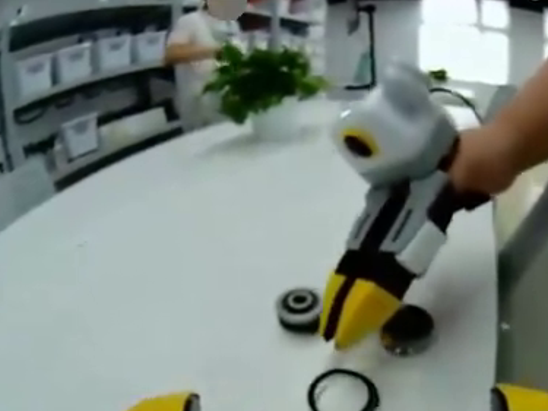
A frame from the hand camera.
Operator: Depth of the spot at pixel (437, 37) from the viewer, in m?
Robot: Maybe 3.672 m.
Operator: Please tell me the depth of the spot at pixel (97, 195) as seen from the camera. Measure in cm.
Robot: 74.7 cm, roughly.
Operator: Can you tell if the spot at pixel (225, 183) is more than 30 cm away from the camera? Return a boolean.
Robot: true
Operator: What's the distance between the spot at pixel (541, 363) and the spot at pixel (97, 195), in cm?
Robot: Straight line: 93.2 cm.
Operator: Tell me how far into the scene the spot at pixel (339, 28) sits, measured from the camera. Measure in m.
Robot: Close to 4.294 m.
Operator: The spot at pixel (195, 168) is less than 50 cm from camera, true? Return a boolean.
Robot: false
